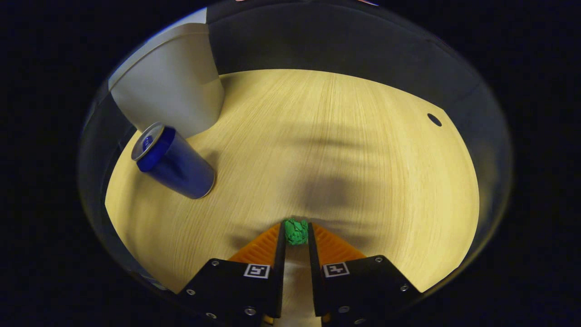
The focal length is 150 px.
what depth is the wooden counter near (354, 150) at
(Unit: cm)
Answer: 18.1 cm
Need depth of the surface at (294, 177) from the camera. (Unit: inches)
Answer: 6.5 in
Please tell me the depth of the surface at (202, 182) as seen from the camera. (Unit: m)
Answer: 0.144 m
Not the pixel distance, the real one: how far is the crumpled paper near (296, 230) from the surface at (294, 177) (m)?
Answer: 0.068 m
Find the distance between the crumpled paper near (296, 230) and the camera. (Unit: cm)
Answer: 12.8 cm
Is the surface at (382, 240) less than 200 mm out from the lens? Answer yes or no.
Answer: yes
